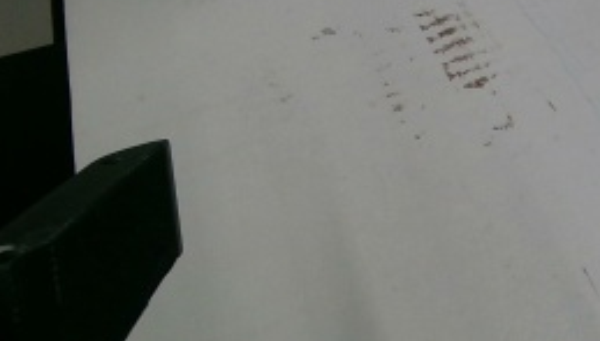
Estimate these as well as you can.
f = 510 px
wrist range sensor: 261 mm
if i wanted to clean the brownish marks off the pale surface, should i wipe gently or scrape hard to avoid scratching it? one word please gently
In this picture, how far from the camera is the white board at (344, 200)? 10.9 in.
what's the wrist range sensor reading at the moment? the wrist range sensor reads 261 mm.
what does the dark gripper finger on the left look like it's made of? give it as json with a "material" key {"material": "plastic"}
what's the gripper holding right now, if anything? nothing that i can see
